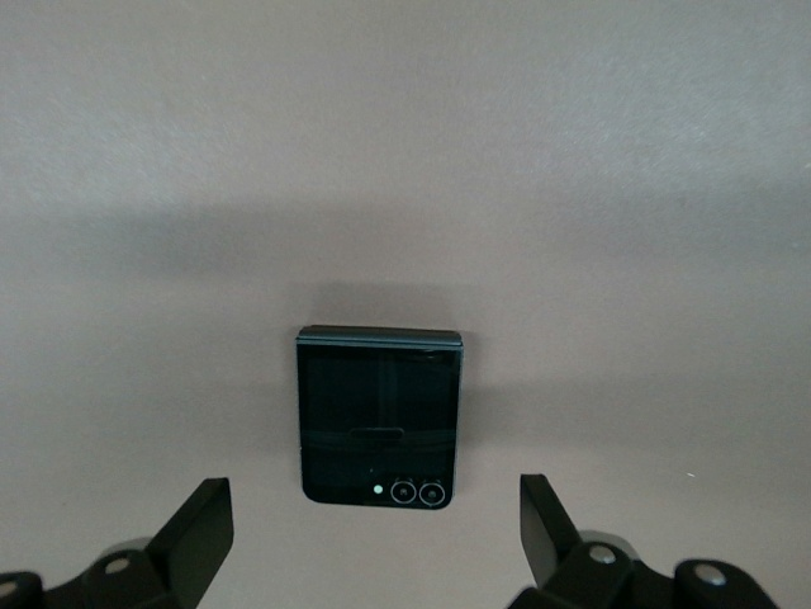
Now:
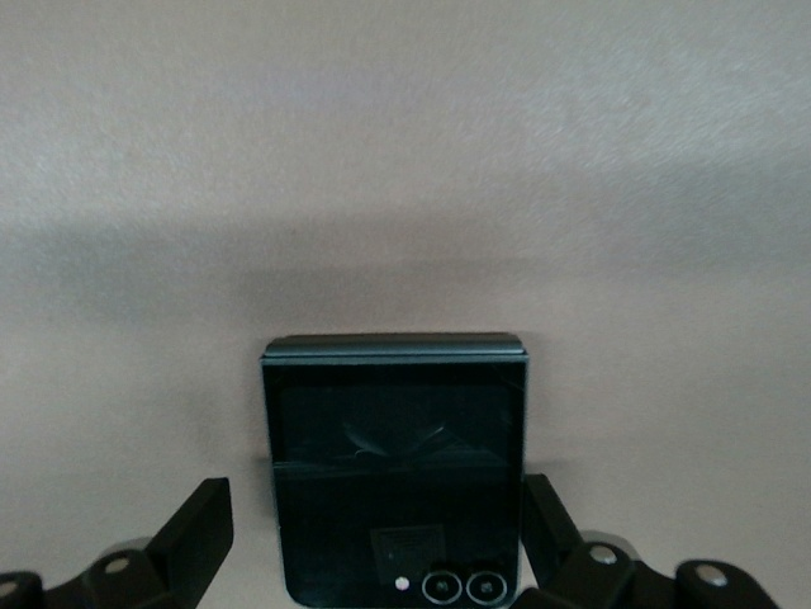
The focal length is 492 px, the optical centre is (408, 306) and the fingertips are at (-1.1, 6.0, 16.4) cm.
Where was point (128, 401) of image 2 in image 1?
[180, 348]
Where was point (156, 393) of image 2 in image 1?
[203, 343]
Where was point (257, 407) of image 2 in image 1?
[285, 362]
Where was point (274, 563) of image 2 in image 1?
[296, 474]
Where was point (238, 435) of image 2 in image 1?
[268, 375]
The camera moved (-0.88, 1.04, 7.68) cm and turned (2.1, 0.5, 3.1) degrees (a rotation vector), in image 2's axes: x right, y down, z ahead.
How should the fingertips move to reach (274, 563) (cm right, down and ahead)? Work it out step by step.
In image 1: (296, 474)
Lens distortion: small
With the camera's turn undone = (296, 474) rotated by (-2.1, -0.5, -3.1) degrees = (300, 501)
Disparity in y = 501 - 563 = -62 px
Pixels from centre = 501 - 306 = 195 px
Depth = (focal length * move down - pixels from centre * move ahead) / disparity = (492 * 1.04 - 195 * 7.68) / (-62) = (511.68 - 1497.6) / (-62) = -985.92 / (-62) = 15.9 cm
Right of the camera = (x - centre x) * depth / focal length = (274 - 408) * 15.9 / 492 = -4.3 cm
Down from the camera = (y - centre y) * depth / focal length = (563 - 306) * 15.9 / 492 = 8.3 cm
Offset = (right, down, depth) - fingertips = (-4.3, 8.3, 15.9) - (-1.1, 6.0, 16.4) = (-3.2, 2.3, -0.5) cm
Is that point where the fingertips would close? no
